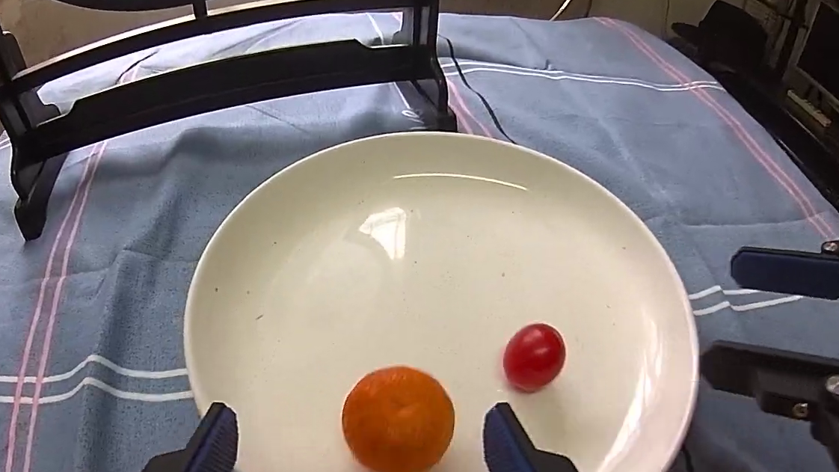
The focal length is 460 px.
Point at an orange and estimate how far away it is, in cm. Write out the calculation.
Position in the image: (396, 417)
Edge pixels: (345, 400), (450, 442)
Size in pixels = sqrt((450 - 345)^2 + (442 - 400)^2) = 113 px
Actual size: about 4.4 cm
Depth = focal length * actual size / size in pixels = 460 * 4.4 / 113 = 17.9 cm
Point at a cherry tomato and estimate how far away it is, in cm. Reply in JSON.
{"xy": [534, 357], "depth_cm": 19.5}
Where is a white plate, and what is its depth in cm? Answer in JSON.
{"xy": [404, 248], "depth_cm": 26.4}
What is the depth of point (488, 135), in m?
0.347
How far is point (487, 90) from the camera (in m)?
0.396
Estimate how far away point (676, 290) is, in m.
0.203
